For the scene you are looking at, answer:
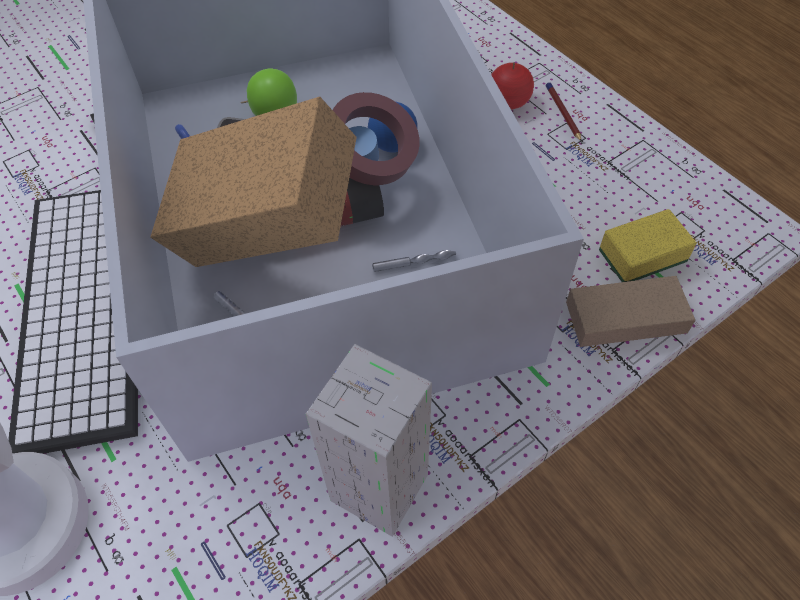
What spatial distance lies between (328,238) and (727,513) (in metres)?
1.230

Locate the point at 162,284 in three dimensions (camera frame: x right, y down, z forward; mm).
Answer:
(-266, -17, 816)

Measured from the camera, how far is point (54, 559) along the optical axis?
26.60 inches

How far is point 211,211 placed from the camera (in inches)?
27.80

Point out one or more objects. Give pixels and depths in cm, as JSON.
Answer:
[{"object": "box", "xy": [629, 311], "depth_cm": 81.5}, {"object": "keyboard", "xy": [69, 336], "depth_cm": 82.3}]

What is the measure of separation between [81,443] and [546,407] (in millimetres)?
491

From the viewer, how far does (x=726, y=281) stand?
34.35 inches

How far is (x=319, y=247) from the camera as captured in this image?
35.70 inches

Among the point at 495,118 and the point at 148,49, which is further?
the point at 148,49

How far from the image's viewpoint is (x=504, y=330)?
0.726m

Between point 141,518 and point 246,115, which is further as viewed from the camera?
point 246,115

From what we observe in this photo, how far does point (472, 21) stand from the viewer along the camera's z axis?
1162 millimetres

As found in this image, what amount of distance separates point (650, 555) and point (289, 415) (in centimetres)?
104.8

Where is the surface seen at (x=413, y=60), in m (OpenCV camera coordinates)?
(0.019, -0.332, 1.010)

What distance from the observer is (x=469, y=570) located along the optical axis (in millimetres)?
1469

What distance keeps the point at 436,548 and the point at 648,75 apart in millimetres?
1627

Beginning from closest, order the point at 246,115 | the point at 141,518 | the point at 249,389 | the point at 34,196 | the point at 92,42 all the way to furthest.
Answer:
the point at 249,389
the point at 141,518
the point at 92,42
the point at 34,196
the point at 246,115

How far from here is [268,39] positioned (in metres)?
1.060
